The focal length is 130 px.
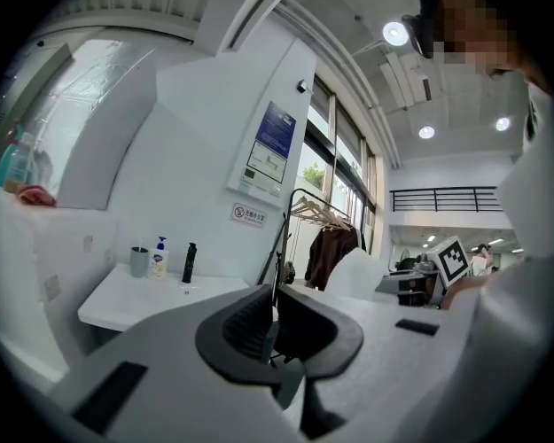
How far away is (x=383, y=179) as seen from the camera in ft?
11.988

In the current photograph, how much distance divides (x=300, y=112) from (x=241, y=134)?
30.33 inches

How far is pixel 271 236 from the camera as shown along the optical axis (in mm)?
999

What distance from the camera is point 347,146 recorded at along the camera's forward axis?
2.797m

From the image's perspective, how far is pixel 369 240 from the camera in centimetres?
347.5

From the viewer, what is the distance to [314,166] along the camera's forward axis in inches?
74.53

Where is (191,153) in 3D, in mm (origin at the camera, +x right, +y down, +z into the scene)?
(-485, -389, 635)

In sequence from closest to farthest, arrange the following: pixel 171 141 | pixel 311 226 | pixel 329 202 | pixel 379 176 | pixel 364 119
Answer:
pixel 171 141 < pixel 311 226 < pixel 329 202 < pixel 364 119 < pixel 379 176

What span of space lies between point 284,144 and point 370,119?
157.69 inches

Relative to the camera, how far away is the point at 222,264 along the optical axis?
0.776 metres

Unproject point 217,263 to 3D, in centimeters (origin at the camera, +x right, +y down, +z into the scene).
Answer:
(-36.3, 25.9, 75.5)

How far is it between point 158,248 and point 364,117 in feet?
15.646

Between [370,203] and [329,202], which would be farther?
[370,203]

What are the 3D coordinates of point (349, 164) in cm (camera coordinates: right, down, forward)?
(144.4, -113.3, 234.4)

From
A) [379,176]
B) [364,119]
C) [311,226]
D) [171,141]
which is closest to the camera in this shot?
[171,141]

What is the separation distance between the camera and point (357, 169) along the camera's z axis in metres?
2.994

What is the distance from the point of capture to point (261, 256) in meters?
0.948

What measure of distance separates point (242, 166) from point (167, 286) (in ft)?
2.540

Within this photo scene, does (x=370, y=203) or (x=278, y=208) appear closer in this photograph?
(x=278, y=208)

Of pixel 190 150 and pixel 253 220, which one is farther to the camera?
pixel 253 220

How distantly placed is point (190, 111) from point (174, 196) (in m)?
0.547

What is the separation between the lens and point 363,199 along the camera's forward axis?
3.025m

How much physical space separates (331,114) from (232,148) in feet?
8.867
